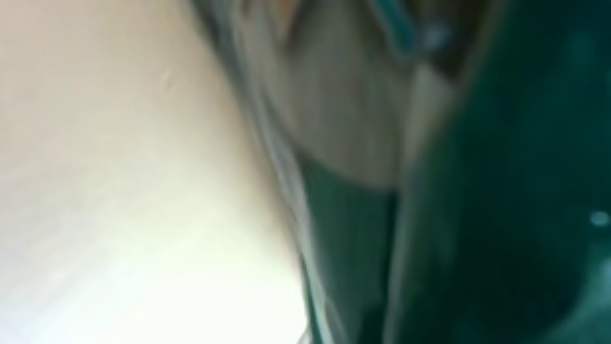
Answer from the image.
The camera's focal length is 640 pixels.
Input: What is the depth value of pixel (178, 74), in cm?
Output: 94.2
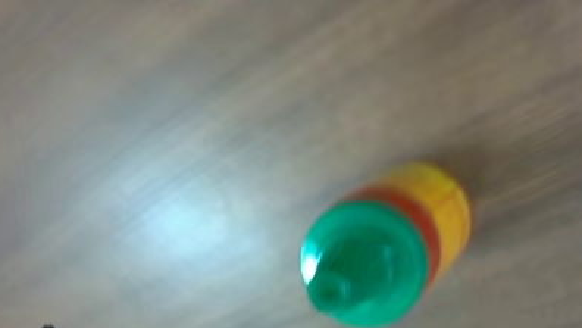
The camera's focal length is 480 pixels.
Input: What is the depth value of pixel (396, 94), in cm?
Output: 29.8
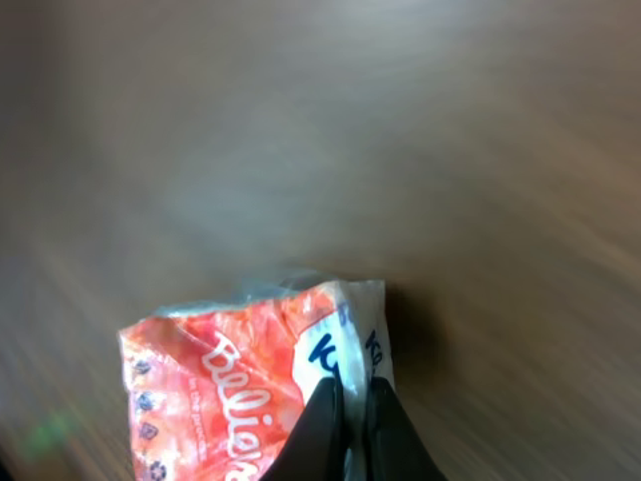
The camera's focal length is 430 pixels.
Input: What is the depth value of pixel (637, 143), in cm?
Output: 7.5
